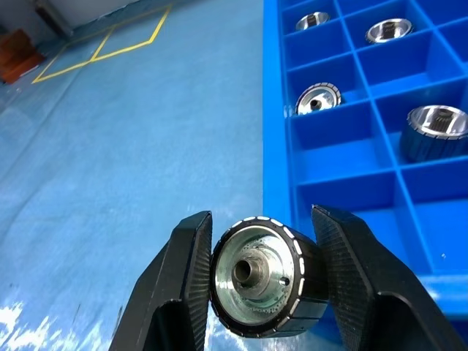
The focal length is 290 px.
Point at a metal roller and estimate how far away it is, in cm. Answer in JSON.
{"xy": [268, 285], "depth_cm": 8.3}
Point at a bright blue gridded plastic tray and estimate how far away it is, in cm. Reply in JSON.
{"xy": [335, 157], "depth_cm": 19.3}
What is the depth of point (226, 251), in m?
0.10
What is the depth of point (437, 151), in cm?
15.7
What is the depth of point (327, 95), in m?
0.20
